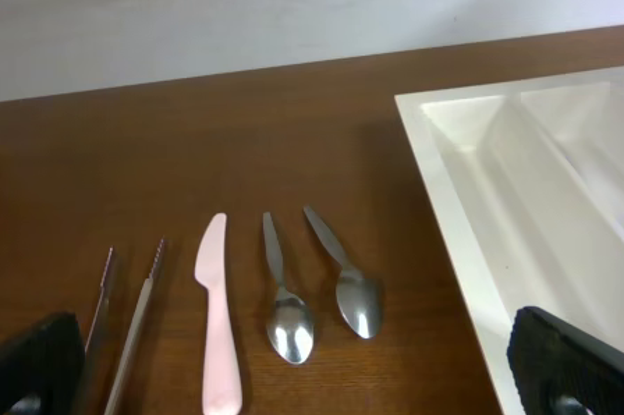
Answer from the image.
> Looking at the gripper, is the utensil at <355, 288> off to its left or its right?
right
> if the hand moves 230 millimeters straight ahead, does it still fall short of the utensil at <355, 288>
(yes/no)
No
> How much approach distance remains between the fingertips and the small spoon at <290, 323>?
The small spoon at <290, 323> is 13.2 centimeters ahead.
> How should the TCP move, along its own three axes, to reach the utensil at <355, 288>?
You'd move 3.6 centimeters right, 11.7 centimeters down and 15.2 centimeters forward.
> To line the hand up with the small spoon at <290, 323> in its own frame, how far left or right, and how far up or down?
It's 0.5 centimeters left and 12.6 centimeters down.
